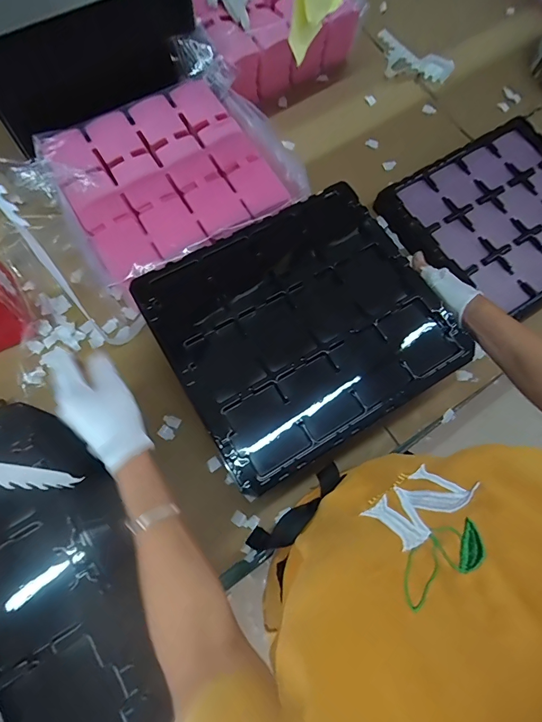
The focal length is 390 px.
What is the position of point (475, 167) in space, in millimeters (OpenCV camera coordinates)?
(367, -347, 704)

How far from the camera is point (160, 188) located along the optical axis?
612 millimetres

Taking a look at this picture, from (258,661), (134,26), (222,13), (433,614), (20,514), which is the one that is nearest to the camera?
(433,614)

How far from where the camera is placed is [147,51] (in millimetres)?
604

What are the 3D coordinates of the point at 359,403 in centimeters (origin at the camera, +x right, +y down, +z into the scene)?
(11.5, 5.5, 50.7)

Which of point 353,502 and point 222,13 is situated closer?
point 353,502

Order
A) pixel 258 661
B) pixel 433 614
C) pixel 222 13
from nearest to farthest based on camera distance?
pixel 433 614 < pixel 258 661 < pixel 222 13

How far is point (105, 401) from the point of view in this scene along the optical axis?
402 millimetres

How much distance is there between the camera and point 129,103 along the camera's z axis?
0.64 metres

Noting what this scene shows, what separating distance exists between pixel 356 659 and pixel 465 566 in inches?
3.03

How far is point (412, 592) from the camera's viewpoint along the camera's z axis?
22.1 centimetres

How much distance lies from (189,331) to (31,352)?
27.9 centimetres

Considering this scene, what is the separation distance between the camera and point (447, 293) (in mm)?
537

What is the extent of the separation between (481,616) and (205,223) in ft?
1.88

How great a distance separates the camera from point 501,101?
0.65m

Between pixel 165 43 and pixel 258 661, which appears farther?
pixel 165 43

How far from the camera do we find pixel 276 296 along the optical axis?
540 mm

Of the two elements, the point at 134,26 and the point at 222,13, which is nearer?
the point at 134,26

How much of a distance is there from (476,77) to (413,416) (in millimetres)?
631

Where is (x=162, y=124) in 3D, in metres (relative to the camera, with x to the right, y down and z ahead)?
(-0.177, -0.385, 0.637)

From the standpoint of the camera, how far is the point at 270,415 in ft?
1.69

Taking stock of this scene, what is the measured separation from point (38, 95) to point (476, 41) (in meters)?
0.73

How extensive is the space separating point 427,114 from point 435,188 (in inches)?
5.44
